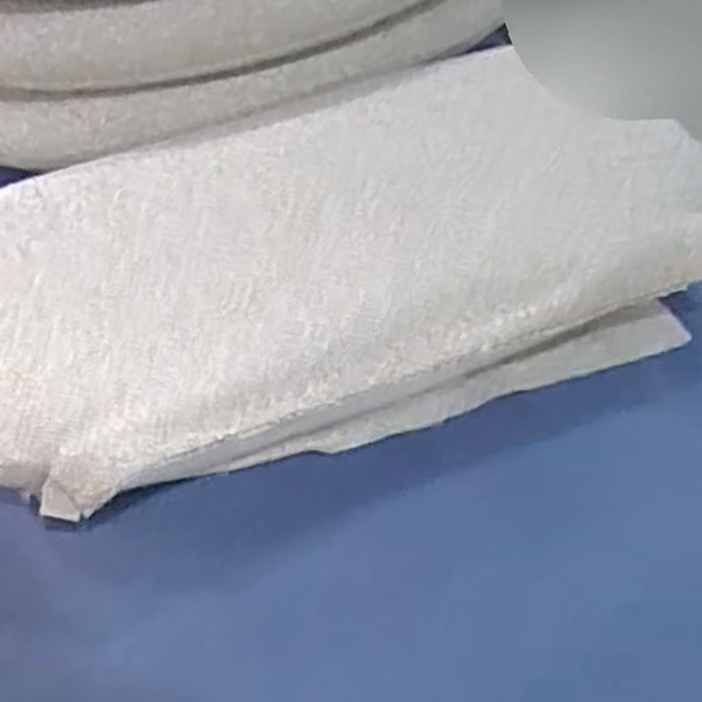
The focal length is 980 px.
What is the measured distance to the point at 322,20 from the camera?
633 millimetres

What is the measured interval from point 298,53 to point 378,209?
152mm

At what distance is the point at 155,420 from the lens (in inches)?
17.96

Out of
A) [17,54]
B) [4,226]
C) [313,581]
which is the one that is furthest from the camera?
[17,54]

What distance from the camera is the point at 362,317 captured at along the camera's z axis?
0.500 m

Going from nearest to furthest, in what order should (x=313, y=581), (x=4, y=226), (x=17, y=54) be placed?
(x=313, y=581), (x=4, y=226), (x=17, y=54)

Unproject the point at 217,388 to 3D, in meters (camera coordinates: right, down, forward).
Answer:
(-0.064, 0.018, 0.468)

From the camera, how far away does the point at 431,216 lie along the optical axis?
1.781 ft

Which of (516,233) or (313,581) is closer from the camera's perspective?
(313,581)

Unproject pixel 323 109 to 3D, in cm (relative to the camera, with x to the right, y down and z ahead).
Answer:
(-1.7, -14.8, 60.9)

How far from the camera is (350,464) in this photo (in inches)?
20.14

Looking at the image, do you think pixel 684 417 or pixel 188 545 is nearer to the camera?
pixel 188 545

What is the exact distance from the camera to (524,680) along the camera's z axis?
1.492 feet

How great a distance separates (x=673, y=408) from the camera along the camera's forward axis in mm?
536

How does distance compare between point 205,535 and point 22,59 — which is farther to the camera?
point 22,59

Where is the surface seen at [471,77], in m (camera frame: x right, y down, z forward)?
(0.073, -0.167, 0.611)

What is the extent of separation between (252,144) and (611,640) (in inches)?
13.32

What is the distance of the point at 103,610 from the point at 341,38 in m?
0.395

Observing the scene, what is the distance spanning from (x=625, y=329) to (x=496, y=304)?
0.330 ft

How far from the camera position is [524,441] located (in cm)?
51.7

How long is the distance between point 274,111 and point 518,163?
0.155m

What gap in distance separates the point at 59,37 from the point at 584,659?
450 mm

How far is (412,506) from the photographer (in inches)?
19.51
